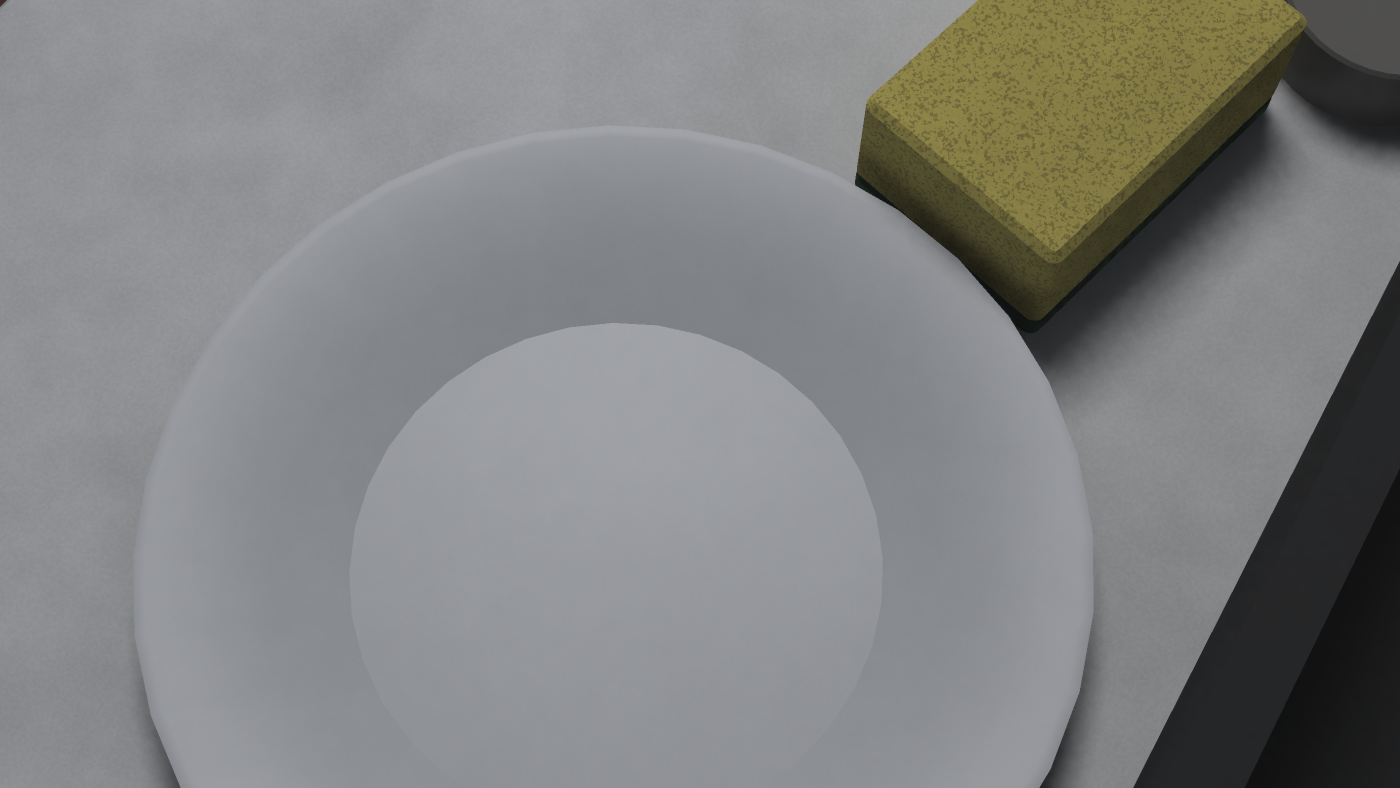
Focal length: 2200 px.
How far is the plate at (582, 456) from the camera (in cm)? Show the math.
True size ≈ 20.5 cm
Endpoints: (154, 456), (1077, 456)
Apparent size = 1077 - 154 = 923 px
Depth = focal length · true size / apparent size = 2200 · 20.5 / 923 = 48.9 cm
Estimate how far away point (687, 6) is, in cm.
55.7
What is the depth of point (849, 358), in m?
0.51
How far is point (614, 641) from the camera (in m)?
0.49
